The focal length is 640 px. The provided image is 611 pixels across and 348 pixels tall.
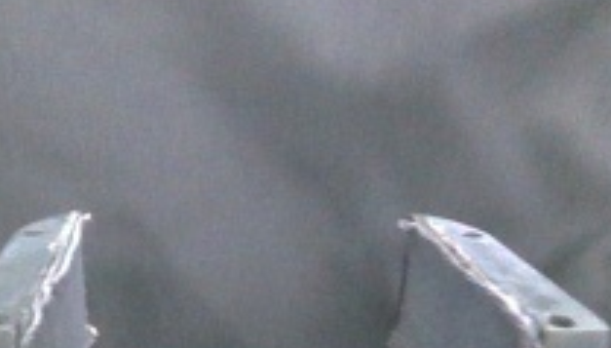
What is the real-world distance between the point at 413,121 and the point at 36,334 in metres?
0.123

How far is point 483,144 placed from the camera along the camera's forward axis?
174mm

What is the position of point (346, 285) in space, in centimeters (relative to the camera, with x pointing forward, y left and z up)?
(15.0, -0.9, -2.6)

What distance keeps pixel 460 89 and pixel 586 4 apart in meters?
0.045

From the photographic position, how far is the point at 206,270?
143 millimetres

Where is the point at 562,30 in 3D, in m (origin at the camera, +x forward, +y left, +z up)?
(0.189, -0.067, 0.038)

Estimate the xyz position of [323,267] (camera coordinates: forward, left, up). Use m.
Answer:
(0.150, -0.004, -0.022)

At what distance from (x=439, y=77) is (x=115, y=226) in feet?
0.302

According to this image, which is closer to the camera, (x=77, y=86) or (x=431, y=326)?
(x=431, y=326)

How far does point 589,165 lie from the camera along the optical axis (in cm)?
17.6

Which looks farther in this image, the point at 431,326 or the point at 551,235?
the point at 551,235

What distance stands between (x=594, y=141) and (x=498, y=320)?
112 millimetres

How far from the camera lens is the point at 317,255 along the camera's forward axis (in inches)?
5.97

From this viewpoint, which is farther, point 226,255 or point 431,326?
point 226,255

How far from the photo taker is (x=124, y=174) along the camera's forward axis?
0.151 metres

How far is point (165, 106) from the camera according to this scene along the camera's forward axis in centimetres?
16.0

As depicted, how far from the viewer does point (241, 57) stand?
168 mm

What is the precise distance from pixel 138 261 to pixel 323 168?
0.052 m

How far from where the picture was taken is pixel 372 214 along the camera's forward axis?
16.1 cm

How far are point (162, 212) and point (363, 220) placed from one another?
0.161 feet

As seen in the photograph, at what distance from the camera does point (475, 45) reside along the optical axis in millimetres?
181
